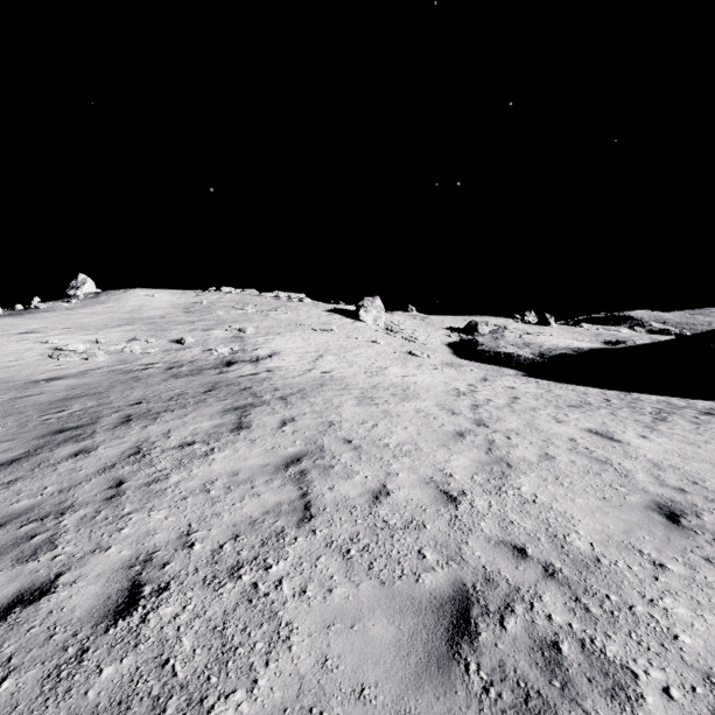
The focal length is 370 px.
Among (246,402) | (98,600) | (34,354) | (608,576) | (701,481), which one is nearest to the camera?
(98,600)

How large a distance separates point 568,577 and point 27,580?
563cm

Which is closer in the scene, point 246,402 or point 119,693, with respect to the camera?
point 119,693

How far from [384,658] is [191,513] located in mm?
3248

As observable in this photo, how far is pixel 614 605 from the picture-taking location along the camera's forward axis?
11.6 feet

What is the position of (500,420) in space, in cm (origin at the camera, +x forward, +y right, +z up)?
(1073, 409, -180)

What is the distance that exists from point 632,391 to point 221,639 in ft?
96.6

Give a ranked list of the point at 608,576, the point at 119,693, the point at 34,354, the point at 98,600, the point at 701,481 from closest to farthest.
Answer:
the point at 119,693 < the point at 98,600 < the point at 608,576 < the point at 701,481 < the point at 34,354

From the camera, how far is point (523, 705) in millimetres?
2631

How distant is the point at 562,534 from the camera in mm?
4757

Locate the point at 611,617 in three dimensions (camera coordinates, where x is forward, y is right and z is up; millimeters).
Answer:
(3388, 2270, -2325)

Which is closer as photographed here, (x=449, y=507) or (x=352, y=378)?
(x=449, y=507)

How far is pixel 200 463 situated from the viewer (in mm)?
6694

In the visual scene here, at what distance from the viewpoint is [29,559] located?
4219mm

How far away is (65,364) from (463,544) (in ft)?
64.5

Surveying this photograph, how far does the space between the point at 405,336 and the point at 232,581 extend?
34.2 meters

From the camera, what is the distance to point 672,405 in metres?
19.8

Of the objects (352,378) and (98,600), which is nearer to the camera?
(98,600)

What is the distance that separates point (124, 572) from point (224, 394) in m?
8.18

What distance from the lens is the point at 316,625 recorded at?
3327 mm

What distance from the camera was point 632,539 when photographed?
15.5 feet

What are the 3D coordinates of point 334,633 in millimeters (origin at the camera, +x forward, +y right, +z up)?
(3238, -203, -2376)

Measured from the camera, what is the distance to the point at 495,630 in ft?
10.7
